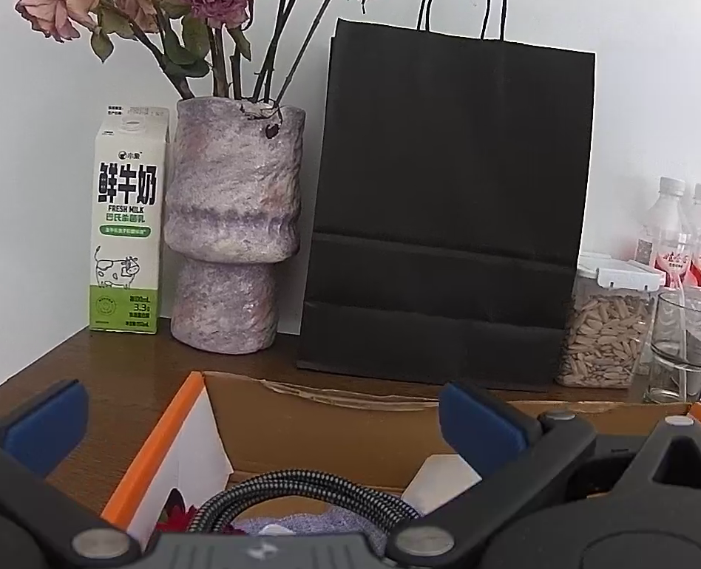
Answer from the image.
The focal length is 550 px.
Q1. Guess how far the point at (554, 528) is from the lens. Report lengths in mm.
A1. Around 64 mm

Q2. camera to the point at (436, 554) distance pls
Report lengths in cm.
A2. Around 6.2 cm

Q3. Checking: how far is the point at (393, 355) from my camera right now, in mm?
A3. Around 519 mm

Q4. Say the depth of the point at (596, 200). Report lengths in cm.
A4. Around 60.4 cm

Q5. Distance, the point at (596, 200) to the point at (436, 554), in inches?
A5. Around 24.6 in

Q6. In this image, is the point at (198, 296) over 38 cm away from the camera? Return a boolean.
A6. True

